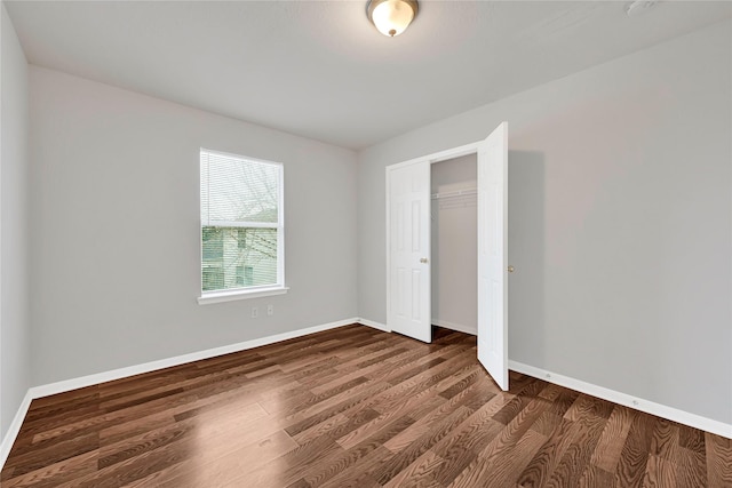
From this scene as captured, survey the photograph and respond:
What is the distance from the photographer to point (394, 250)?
4.21 m

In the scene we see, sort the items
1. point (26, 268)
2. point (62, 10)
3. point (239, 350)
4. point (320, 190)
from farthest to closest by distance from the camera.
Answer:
point (320, 190) > point (239, 350) > point (26, 268) > point (62, 10)

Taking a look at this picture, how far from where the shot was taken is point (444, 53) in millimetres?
2316

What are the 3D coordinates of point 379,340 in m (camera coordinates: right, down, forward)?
(0.16, 1.18, 3.90)

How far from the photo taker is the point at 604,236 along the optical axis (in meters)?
2.47

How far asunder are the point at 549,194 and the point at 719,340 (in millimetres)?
1435

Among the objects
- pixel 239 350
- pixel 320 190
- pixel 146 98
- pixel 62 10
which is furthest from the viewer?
pixel 320 190

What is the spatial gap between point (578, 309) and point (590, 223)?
2.32ft

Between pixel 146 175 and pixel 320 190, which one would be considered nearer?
pixel 146 175

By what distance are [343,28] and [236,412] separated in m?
2.71

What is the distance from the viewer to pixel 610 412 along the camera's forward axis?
2.26 m

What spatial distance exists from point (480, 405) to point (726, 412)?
1464 mm

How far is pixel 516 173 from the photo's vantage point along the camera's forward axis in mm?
2957

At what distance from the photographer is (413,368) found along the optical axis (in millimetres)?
3021

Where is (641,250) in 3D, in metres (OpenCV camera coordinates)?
(2.00, 0.05, 2.31)

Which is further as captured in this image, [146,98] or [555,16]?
[146,98]

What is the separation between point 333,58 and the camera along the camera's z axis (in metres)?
2.37

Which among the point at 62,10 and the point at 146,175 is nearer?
the point at 62,10

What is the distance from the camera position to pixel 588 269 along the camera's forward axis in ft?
8.39

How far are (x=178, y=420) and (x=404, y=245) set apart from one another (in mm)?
2861

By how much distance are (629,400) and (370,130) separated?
11.6 feet

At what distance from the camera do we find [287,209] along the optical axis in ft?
13.1

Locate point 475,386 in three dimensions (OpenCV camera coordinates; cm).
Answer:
(91, 119, 263)
